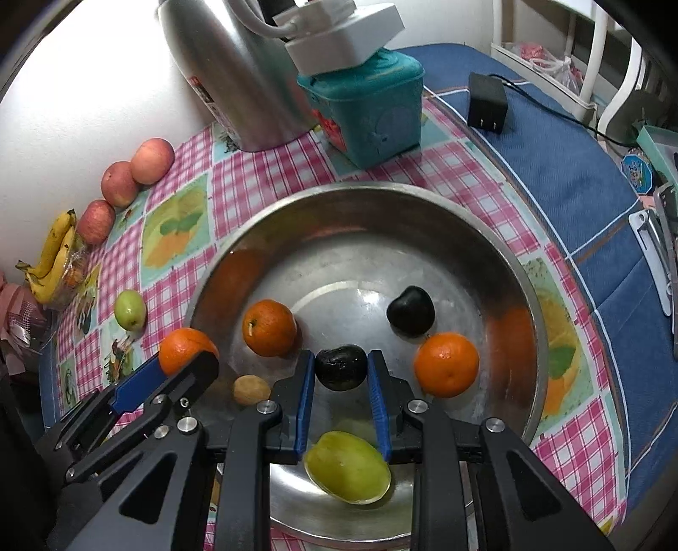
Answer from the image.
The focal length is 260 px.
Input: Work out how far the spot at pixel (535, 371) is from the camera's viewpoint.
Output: It's 104 mm away.
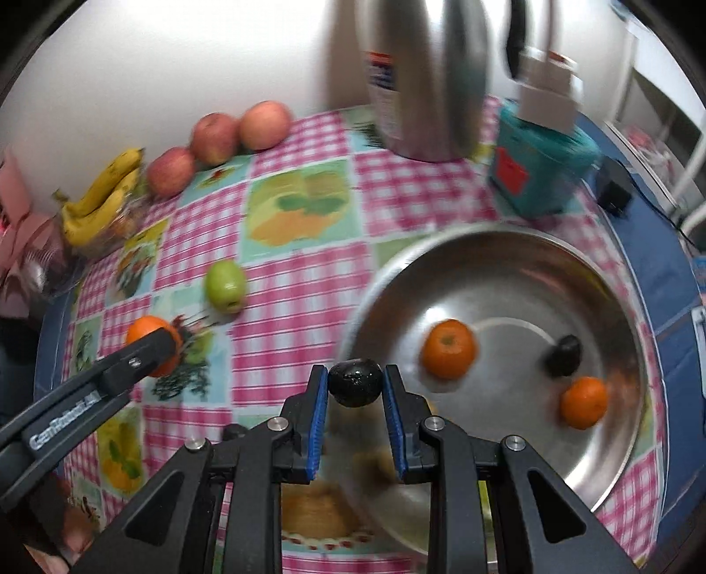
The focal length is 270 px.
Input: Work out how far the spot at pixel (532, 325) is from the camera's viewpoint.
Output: It's 170 mm away.
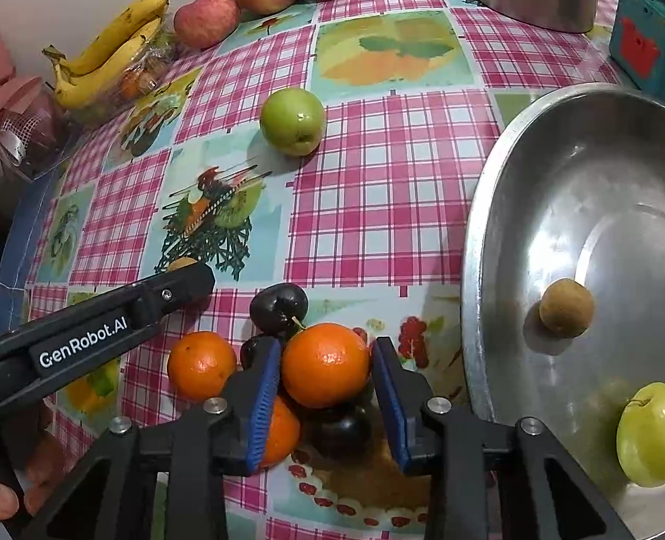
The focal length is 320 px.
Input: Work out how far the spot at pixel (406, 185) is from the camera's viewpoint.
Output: It's 158 mm away.
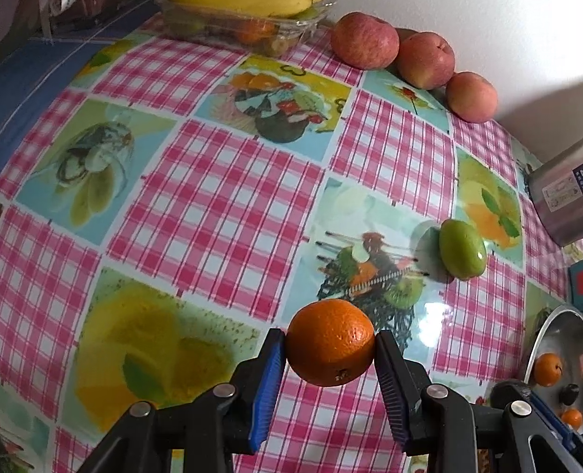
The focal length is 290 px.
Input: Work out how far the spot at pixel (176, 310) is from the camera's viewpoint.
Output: It's 163 mm away.
